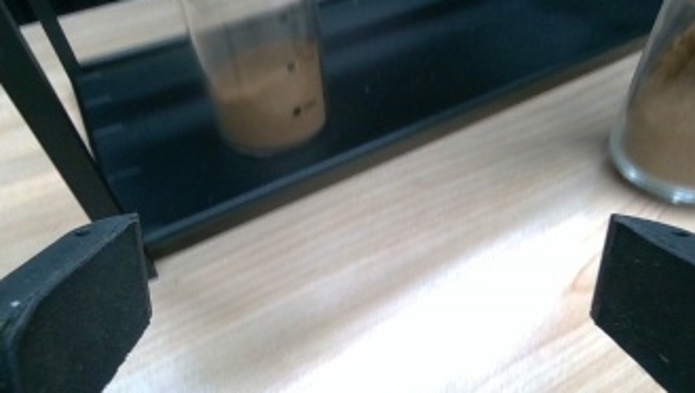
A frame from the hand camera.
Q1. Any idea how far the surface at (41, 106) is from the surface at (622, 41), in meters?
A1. 0.332 meters

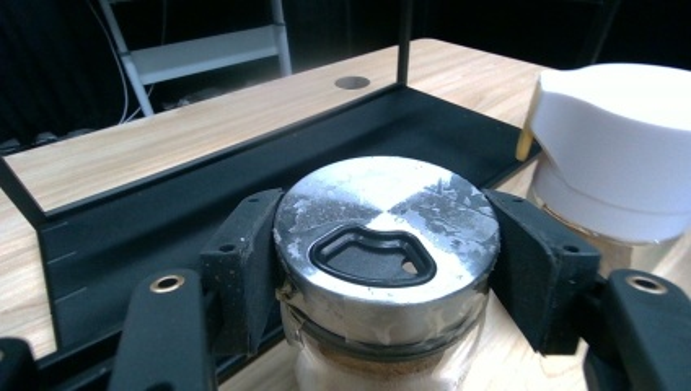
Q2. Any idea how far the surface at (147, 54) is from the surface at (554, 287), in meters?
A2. 1.829 meters

